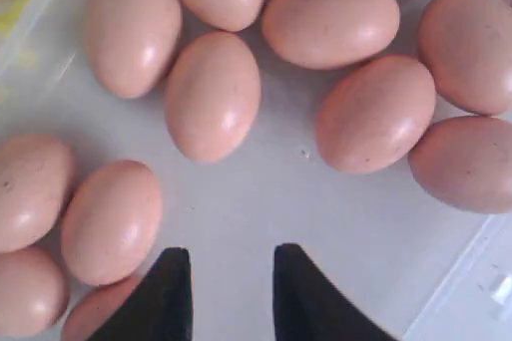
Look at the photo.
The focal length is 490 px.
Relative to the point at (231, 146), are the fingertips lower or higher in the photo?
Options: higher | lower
lower
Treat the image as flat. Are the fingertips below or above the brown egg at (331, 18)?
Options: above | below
below
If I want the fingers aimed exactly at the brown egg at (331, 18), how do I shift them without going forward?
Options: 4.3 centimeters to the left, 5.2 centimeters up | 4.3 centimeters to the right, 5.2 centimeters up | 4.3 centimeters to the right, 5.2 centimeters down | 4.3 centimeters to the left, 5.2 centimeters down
4.3 centimeters to the right, 5.2 centimeters up
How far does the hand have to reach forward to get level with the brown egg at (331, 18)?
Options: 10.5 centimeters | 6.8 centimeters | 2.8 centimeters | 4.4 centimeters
10.5 centimeters
